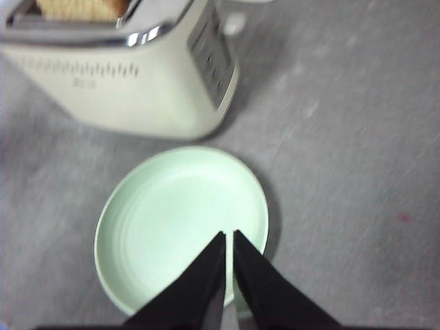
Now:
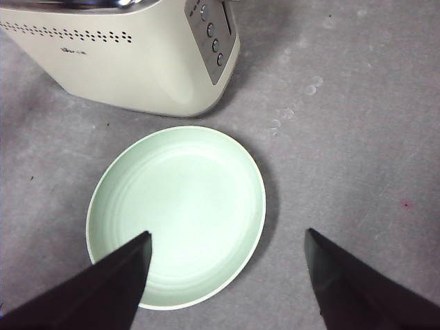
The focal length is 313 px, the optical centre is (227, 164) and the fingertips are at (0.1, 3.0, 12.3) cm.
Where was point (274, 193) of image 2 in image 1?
[277, 209]
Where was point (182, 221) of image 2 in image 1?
[187, 239]
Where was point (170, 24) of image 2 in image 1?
[173, 59]
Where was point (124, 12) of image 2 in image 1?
[132, 50]
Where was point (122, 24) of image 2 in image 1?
[129, 61]
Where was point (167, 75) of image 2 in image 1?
[171, 102]
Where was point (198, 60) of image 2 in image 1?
[200, 89]
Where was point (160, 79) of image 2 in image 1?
[164, 107]
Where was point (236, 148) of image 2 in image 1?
[238, 168]
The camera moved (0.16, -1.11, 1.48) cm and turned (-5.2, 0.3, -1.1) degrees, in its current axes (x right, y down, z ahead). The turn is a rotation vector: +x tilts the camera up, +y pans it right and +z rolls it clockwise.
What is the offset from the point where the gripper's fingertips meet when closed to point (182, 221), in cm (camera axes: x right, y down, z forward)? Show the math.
In image 1: (187, 239)
Lens distortion: small
Corrected for the turn = (187, 239) rotated by (5.2, -0.3, 1.1) degrees = (185, 209)
Parallax in y = 209 - 221 = -12 px
Pixels from centre = 209 - 164 = 45 px
Depth = (focal length * move down - pixels from centre * move ahead) / parallax = (313 * (-1.11) - 45 * 1.48) / (-12) = (-347.43 - 66.6) / (-12) = -414.03 / (-12) = 34.5 cm
Right of the camera = (x - centre x) * depth / focal length = (182 - 227) * 34.5 / 313 = -5.0 cm
Down from the camera = (y - centre y) * depth / focal length = (221 - 164) * 34.5 / 313 = 6.3 cm
From the fingertips = (right, down, depth) - fingertips = (-5.0, 6.3, 34.5) - (0.1, 3.0, 12.3) = (-5.1, 3.3, 22.2) cm
Is that point where the fingertips would close? no
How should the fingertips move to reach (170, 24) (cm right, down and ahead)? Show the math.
In image 1: (173, 59)
Lens distortion: small
Corrected for the turn = (173, 59) rotated by (5.2, -0.3, 1.1) degrees = (172, 25)
Parallax in x = 172 - 170 = 2 px, too small to triangulate
Depth: about 27.5 cm
Right of the camera = (x - centre x) * depth / focal length = (170 - 227) * 27.5 / 313 = -5.0 cm
Down from the camera = (y - centre y) * depth / focal length = (24 - 164) * 27.5 / 313 = -12.3 cm
From the fingertips = (right, down, depth) - fingertips = (-5.0, -12.3, 27.5) - (0.1, 3.0, 12.3) = (-5.1, -15.3, 15.2) cm
Is that point where the fingertips would close? no
